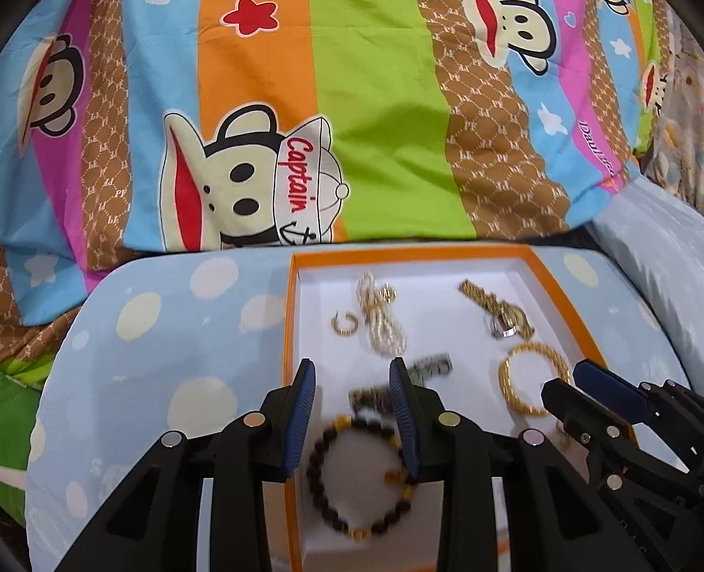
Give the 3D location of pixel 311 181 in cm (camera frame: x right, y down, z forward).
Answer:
(-4.3, -11.4, 29.4)

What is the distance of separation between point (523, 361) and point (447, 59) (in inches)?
13.82

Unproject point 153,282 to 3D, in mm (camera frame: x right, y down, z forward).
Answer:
(-190, -4, 225)

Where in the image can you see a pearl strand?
(382,324)

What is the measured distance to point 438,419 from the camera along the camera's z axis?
0.247 feet

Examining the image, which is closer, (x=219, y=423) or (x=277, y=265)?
(x=219, y=423)

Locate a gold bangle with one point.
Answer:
(531, 384)

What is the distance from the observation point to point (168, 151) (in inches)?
9.39

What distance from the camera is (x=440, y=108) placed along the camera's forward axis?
0.877 feet

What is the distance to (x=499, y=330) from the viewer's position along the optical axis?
0.191 m

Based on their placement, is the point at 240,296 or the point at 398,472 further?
the point at 240,296

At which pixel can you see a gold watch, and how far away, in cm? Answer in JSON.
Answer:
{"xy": [495, 301], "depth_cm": 20.4}

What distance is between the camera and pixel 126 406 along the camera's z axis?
0.140 m

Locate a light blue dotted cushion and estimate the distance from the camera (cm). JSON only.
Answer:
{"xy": [165, 361], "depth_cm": 16.9}

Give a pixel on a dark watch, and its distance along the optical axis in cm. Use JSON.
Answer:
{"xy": [432, 368], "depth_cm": 16.4}

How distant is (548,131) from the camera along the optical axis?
0.301 meters

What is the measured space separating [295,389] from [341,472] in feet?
0.227

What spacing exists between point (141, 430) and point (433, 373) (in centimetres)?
19.6

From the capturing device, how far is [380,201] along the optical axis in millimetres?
306

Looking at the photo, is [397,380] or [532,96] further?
[532,96]

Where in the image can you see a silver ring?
[502,326]

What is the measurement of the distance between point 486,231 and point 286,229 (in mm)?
227

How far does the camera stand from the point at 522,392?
0.508 ft
